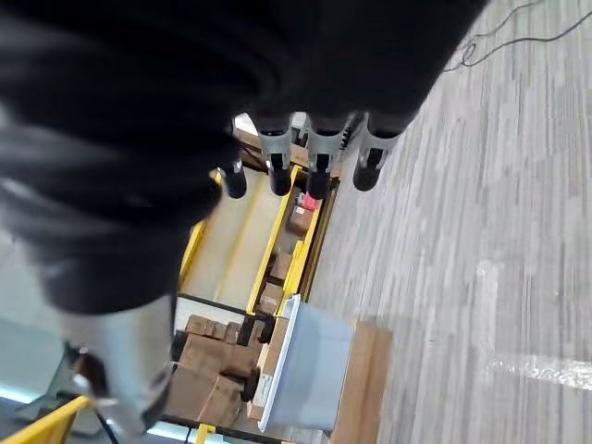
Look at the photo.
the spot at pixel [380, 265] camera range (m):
1.52
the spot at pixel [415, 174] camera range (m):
1.50
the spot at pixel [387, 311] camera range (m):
1.31
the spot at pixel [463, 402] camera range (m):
0.77
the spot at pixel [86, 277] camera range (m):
0.08
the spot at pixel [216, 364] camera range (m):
2.37
